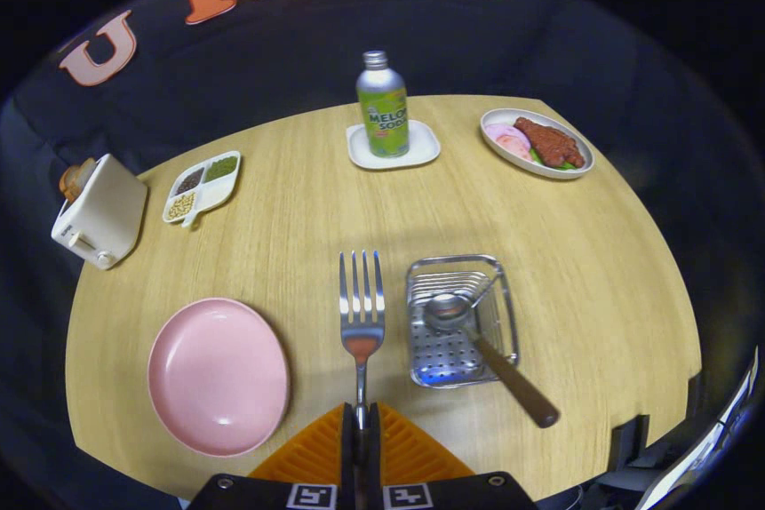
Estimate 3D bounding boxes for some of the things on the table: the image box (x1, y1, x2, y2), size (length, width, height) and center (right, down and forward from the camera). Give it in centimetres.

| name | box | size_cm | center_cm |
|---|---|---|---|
| pink plate | [147, 298, 288, 458] | [21.5, 19.7, 2.3] | [-19.6, 15.2, 26.4] |

